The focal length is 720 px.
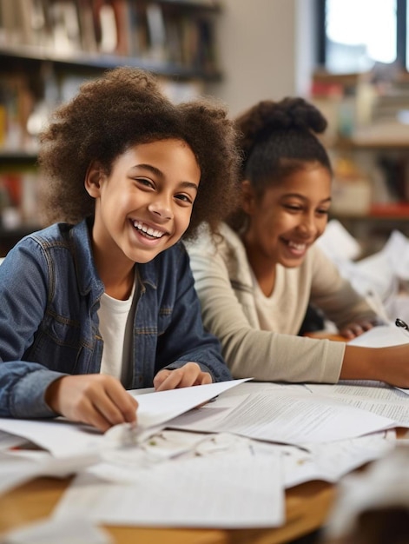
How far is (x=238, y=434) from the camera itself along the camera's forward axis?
83 centimetres

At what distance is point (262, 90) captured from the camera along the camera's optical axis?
4.09 meters

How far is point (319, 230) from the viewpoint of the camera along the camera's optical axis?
4.83 feet

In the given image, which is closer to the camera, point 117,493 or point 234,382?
point 117,493

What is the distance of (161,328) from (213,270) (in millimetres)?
205

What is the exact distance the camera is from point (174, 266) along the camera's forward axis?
1.23 metres

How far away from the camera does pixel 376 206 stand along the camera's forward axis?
4035mm

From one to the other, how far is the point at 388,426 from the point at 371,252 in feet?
6.19

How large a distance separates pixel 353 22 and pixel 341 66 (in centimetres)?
26

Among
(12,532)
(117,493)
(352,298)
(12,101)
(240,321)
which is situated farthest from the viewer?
(12,101)

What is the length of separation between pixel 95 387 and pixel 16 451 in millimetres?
110

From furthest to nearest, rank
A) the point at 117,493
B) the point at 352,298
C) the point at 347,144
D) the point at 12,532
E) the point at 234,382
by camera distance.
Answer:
the point at 347,144
the point at 352,298
the point at 234,382
the point at 117,493
the point at 12,532

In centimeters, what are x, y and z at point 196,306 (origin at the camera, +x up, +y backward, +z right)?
(-6, -125, -1)

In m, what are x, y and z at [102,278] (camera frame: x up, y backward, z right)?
(-0.01, -1.16, -0.17)

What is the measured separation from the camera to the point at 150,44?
3.81 meters

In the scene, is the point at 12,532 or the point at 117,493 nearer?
the point at 12,532

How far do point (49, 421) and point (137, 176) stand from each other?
0.40 meters

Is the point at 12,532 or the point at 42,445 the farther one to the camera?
the point at 42,445

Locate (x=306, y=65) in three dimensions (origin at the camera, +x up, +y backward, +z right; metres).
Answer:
(1.21, -4.20, 0.60)

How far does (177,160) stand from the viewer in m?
1.10

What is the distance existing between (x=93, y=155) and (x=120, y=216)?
140 mm

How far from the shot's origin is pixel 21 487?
26.5 inches

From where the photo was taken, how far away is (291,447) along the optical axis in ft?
2.61
